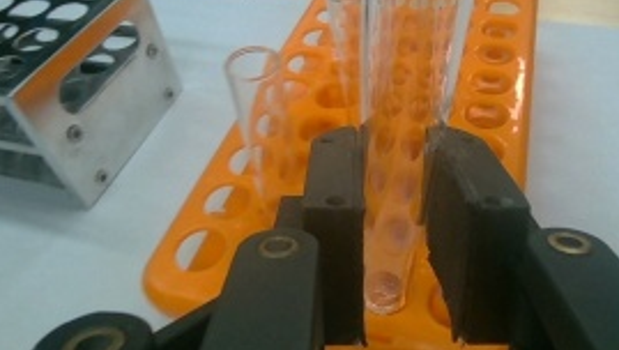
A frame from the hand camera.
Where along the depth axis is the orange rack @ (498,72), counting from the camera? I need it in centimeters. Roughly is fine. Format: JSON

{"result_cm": 22}

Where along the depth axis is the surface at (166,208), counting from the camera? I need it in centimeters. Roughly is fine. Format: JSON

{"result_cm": 26}

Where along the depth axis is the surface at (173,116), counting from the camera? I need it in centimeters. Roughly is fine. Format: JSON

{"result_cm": 31}

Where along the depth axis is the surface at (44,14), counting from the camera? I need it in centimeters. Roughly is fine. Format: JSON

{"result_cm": 26}

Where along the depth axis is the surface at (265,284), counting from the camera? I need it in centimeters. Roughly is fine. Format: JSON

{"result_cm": 7}

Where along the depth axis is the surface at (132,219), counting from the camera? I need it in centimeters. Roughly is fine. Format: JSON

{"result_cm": 26}

